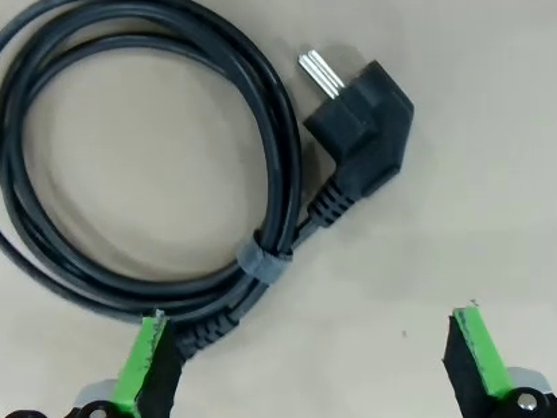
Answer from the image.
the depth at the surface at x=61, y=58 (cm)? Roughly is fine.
19
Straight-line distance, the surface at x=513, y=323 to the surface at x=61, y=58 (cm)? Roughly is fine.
25
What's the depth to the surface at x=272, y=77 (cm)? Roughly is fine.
18
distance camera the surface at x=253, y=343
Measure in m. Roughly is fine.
0.23
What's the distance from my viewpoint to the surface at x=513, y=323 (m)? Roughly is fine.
0.22
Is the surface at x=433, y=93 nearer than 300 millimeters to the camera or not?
yes
